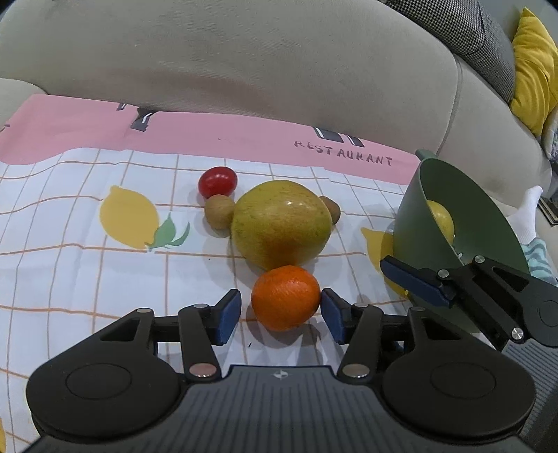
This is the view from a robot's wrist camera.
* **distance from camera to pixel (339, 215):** 9.1 inches.
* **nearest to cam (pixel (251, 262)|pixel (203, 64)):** Pixel (251, 262).
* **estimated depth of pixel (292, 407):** 1.8 inches.
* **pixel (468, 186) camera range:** 10.3 inches.
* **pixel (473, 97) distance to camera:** 16.6 inches.
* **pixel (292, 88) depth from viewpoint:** 13.7 inches.
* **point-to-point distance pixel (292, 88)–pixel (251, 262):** 11.2 inches.
